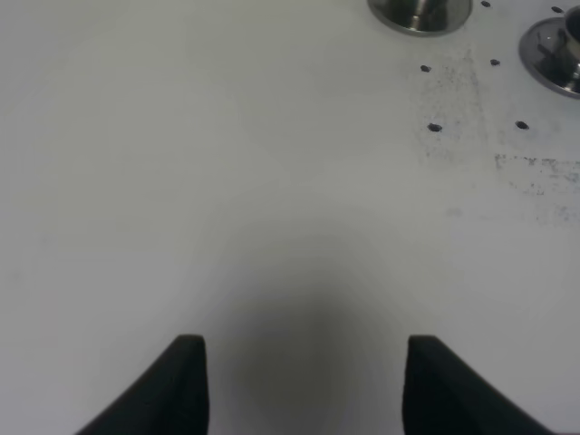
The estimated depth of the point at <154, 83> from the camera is 42 cm.
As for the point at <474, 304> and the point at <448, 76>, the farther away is the point at <448, 76>.
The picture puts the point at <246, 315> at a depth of 32 cm.
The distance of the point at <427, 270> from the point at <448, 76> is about 19 cm.
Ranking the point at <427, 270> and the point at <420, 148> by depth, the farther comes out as the point at <420, 148>.
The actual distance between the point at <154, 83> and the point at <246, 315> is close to 21 cm.
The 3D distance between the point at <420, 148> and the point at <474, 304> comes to 13 cm.
